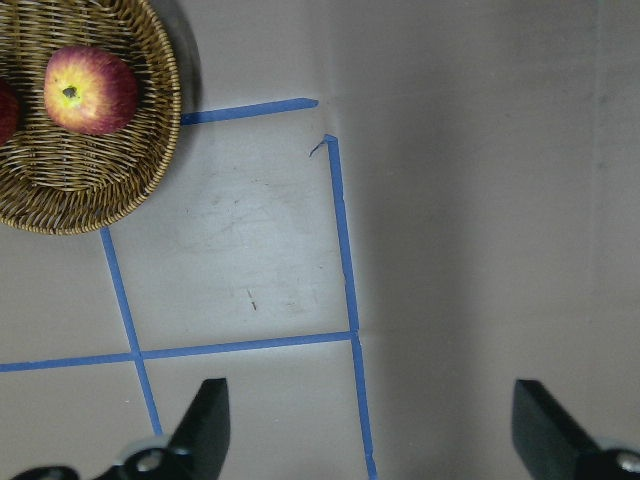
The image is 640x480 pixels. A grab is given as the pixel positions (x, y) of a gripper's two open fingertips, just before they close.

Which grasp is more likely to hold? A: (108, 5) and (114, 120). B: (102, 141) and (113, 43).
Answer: B

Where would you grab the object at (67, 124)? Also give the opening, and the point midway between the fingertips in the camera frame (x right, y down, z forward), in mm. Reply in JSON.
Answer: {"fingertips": [[87, 32], [104, 144]], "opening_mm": 90, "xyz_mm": [-196, -126, 393]}

